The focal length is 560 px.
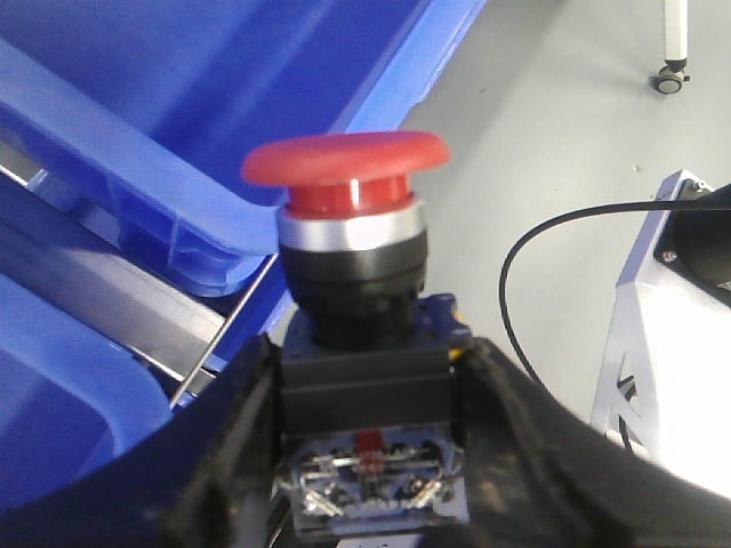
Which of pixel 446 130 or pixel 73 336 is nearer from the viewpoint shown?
pixel 73 336

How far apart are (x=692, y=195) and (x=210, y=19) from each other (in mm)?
380

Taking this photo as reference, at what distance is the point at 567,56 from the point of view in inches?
57.68

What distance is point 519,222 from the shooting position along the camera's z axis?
4.259ft

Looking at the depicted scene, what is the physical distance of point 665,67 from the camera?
1.47 metres

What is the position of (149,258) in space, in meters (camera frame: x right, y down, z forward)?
(-0.115, 0.005, 0.297)

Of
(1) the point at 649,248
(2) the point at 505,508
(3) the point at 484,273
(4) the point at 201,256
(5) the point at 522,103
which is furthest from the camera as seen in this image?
(5) the point at 522,103

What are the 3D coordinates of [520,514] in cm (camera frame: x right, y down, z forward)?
(2.3, 3.9, 8.3)

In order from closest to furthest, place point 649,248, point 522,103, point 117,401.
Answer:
1. point 117,401
2. point 649,248
3. point 522,103

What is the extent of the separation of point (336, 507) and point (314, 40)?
12.98 inches

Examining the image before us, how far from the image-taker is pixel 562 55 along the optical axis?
1.46 m

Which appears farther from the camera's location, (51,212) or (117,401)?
(51,212)

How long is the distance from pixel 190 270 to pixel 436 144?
21.2 cm

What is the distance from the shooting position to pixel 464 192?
1282mm

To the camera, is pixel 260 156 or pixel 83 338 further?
pixel 83 338

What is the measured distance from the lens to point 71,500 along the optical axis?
63mm

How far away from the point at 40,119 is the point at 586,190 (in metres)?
1.37

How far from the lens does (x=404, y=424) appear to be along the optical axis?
0.341ft

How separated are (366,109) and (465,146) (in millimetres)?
1161

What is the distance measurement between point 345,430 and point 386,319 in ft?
0.07

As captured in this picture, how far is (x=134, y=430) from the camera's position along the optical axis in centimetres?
15.1

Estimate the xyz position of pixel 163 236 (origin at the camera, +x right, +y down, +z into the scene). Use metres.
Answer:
(-0.084, -0.005, 0.234)

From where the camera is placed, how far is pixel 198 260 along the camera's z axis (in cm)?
27.5
